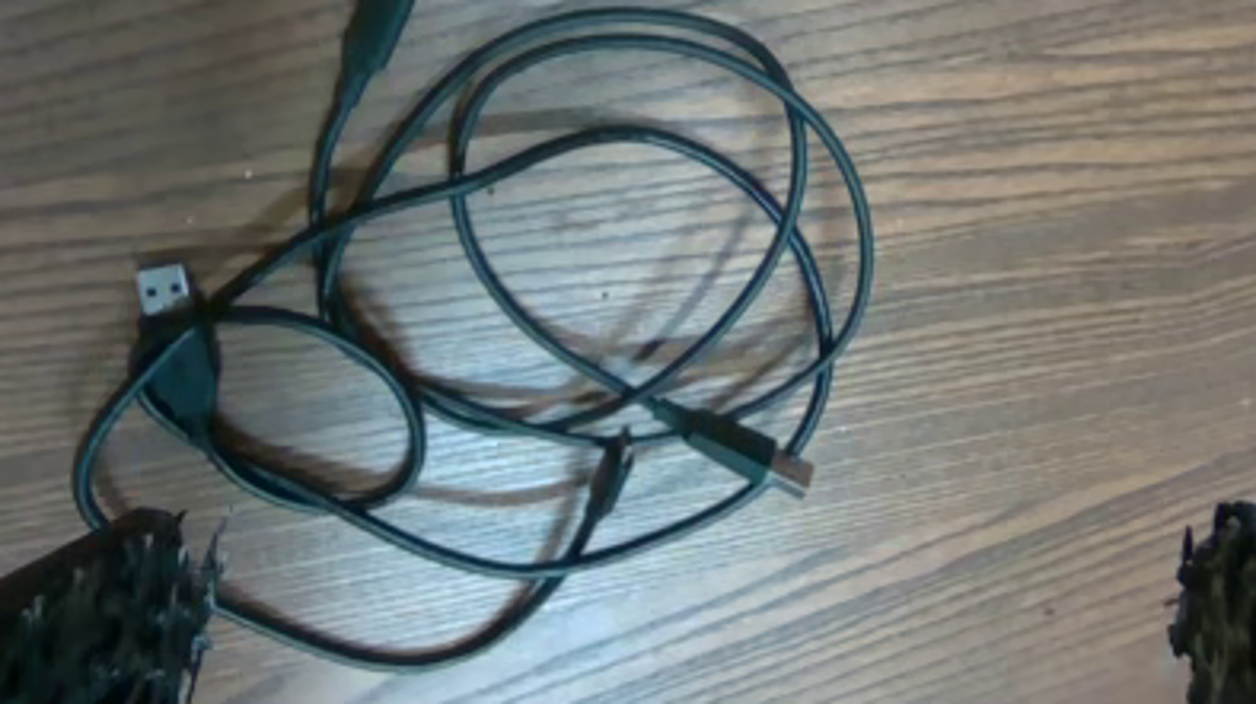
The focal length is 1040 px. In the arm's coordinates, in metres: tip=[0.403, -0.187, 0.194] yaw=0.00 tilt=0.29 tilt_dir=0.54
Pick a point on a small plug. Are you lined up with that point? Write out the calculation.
Small plug: at (741, 447)
Where the gripper would land: (516, 111)
Error right in the picture ≈ 0.057 m
Error up in the picture ≈ -0.094 m
Picture right, in the arm's axes = (cos(yaw), sin(yaw)) = (cos(0.00), sin(0.00)) = (1.000, 0.000)
Picture up, in the arm's axes = (-sin(yaw), cos(yaw)) = (0.000, 1.000)
Move = error right * picture right + error up * picture up = 0.057 * (1.000, 0.000) + (-0.094) * (0.000, 1.000) = (0.057, -0.094) m
New position = tip + move = (0.403, -0.187) + (0.057, -0.094) = (0.460, -0.281) m
Length of the move = sqrt(0.057^2 + (-0.094)^2) = 0.110 m
Lined up (within 0.02 m)? 0.110 >= 0.02, so no
